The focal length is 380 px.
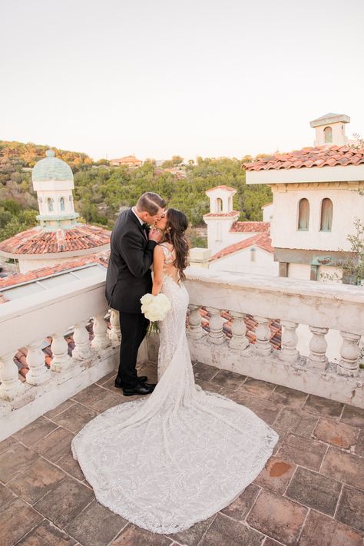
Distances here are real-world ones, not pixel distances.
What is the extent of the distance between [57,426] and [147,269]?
1391 mm

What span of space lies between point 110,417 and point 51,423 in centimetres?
47

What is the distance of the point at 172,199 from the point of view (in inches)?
2074

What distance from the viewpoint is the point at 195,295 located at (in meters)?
3.55

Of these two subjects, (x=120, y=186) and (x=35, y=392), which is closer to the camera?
(x=35, y=392)

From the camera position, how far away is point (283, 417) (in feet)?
9.57

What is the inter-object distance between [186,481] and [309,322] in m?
1.53

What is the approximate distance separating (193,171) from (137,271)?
195 ft

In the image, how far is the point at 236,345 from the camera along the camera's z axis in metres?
3.52

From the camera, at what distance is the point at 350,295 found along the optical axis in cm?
282

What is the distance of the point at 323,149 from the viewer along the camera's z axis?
12.4 m

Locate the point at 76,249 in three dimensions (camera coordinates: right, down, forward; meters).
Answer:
(-5.62, -1.27, 20.08)

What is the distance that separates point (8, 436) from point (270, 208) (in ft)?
105

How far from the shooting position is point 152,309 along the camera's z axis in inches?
116

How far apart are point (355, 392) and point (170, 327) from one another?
1.55 m

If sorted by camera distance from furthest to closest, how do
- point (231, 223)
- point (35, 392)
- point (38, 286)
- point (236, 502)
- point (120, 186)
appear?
point (120, 186) > point (231, 223) > point (38, 286) > point (35, 392) > point (236, 502)

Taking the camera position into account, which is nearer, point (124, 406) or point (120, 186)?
point (124, 406)

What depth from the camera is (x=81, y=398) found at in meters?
3.25

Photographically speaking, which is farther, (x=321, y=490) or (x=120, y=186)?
(x=120, y=186)

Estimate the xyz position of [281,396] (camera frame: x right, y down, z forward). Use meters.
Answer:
(0.84, 1.04, 3.18)

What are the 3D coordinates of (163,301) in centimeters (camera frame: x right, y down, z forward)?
(-14, 22, 298)

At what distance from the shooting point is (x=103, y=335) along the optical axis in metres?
3.62

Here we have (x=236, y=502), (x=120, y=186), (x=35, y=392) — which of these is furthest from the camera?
(x=120, y=186)
